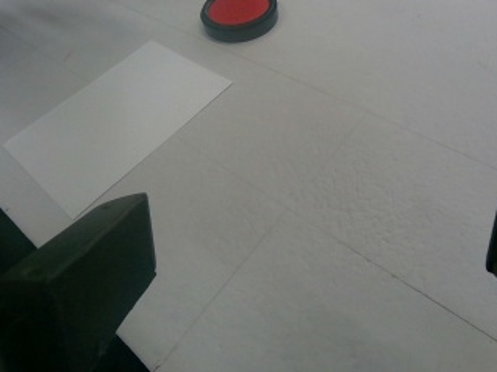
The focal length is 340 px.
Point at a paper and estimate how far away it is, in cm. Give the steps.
Location: (88, 141)
Endpoints: (38, 181), (184, 58)
Size in the image = sqrt((184 - 38)**2 + (181 - 58)**2) = 191 px
True size ~ 14.5 cm
Distance from the camera = focal length * true size / size in the image = 340 * 14.5 / 191 = 25.8 cm
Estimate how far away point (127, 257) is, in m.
0.08
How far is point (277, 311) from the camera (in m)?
0.17
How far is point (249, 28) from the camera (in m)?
0.28
